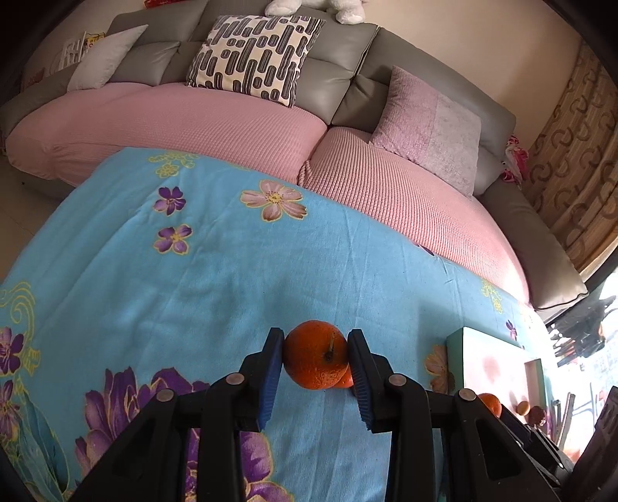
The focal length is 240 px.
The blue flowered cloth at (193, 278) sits 8 in from the camera.
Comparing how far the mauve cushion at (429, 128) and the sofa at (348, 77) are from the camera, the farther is the sofa.
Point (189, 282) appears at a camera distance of 8 in.
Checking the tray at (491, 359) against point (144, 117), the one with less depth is the tray at (491, 359).
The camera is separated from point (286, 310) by 9 in.
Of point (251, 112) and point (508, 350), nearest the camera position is point (508, 350).
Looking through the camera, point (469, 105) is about 25 in away.
